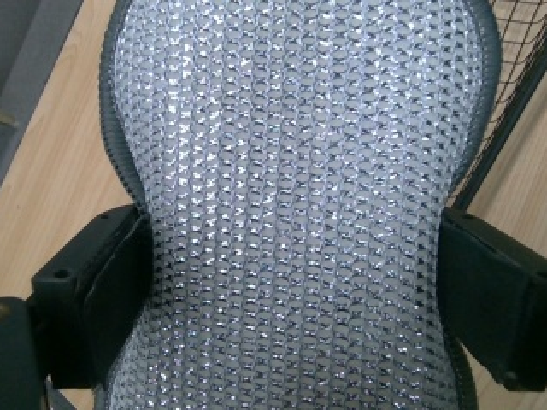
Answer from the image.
Camera-to-point at (265, 349) range?

83 mm.

ok so the point at (421, 366) and the point at (541, 287), which one is further away from the camera in this shot

The point at (421, 366).

Which is closer to where the photo was taken from, the point at (428, 325) or the point at (41, 69)?

The point at (428, 325).

Work out how far the point at (541, 287) is from the point at (233, 240).

56 mm.

Please compute the straight-line distance between the point at (265, 349) and the point at (447, 89).

69 mm.

